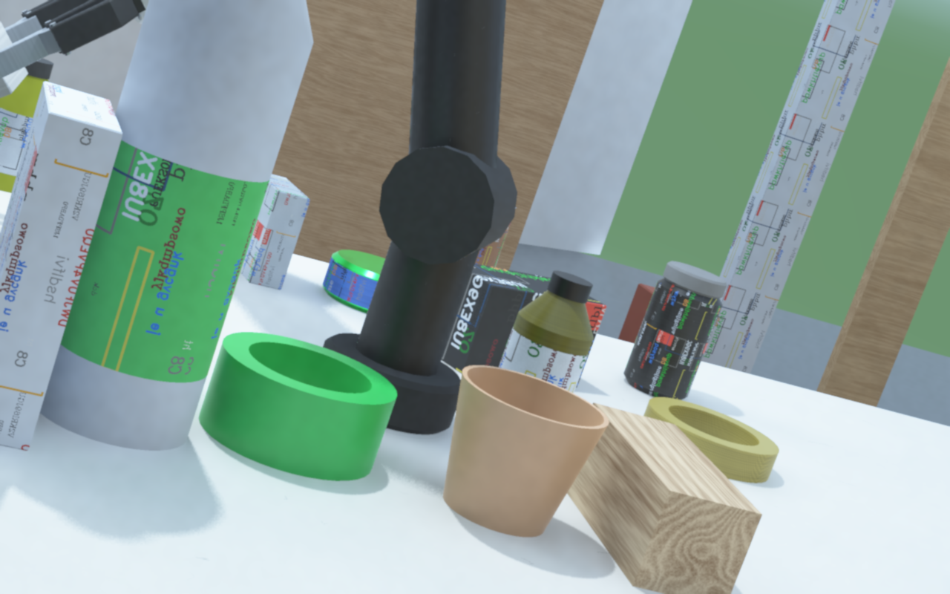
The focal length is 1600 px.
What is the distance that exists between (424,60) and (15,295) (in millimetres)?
349

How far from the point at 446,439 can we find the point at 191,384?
246mm

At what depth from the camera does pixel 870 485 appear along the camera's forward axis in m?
1.352

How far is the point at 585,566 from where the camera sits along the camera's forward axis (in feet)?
3.003

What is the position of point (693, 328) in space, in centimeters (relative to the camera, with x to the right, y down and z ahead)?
(18.9, 2.7, 138.2)

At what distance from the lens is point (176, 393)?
0.856 m

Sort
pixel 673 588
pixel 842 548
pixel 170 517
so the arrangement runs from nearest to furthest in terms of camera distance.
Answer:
1. pixel 170 517
2. pixel 673 588
3. pixel 842 548

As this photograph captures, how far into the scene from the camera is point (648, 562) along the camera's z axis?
35.72 inches

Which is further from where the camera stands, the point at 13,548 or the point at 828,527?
the point at 828,527

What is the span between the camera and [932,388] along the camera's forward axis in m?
6.020

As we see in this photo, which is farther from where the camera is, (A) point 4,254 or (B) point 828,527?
(B) point 828,527

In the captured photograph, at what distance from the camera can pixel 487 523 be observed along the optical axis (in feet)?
3.017

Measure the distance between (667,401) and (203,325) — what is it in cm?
53.3

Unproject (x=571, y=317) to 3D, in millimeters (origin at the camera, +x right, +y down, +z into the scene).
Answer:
(67, 14, 1112)

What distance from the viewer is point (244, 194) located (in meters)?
0.838

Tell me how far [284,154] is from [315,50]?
26.7 centimetres

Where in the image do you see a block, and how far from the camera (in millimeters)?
[663,508], 900 millimeters

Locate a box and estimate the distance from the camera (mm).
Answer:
(48, 243), 773 mm

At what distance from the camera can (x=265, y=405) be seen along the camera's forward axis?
2.927 feet
